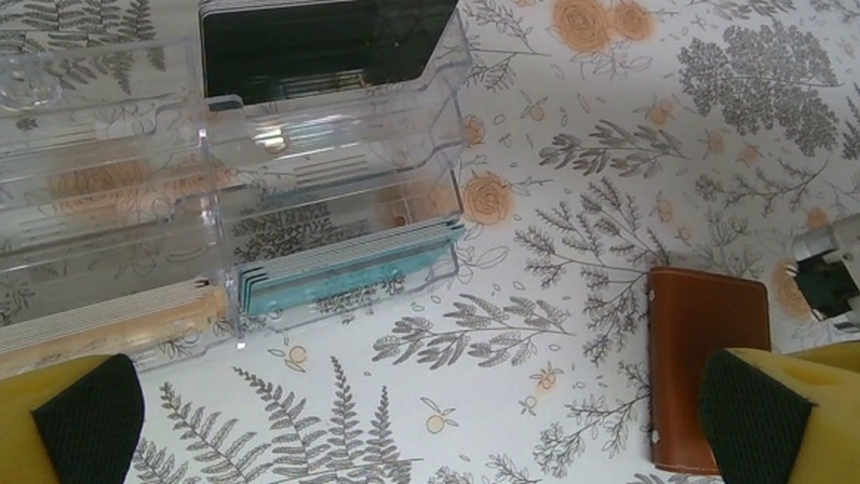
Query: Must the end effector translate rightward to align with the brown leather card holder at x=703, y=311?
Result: Yep.
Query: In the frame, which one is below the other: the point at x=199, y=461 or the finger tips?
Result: The point at x=199, y=461 appears below the finger tips in the frame.
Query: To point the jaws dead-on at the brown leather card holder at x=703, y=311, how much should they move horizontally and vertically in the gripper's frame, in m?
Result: Move the gripper 0.163 meters right and 0.140 meters down.
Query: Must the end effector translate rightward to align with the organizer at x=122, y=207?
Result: Nope.
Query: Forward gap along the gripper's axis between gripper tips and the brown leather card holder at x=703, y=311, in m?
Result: Around 0.185 meters forward.
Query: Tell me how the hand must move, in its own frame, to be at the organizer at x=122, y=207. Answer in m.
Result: In the end effector's own frame, reaching the organizer at x=122, y=207 takes a move of 0.129 meters left, 0.055 meters down and 0.151 meters forward.
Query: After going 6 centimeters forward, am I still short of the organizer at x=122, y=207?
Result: Yep.
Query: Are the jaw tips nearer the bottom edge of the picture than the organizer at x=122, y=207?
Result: Yep.
